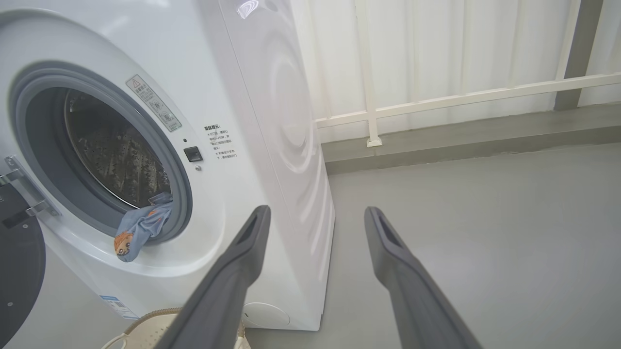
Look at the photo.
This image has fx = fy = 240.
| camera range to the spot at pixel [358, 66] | 43.1 inches |
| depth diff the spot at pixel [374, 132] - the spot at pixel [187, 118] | 35.2 inches |
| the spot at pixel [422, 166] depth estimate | 42.5 inches |
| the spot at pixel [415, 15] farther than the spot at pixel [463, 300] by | 16.1 inches |
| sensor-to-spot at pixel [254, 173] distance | 12.8 inches |
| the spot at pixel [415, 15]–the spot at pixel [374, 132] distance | 19.7 inches |
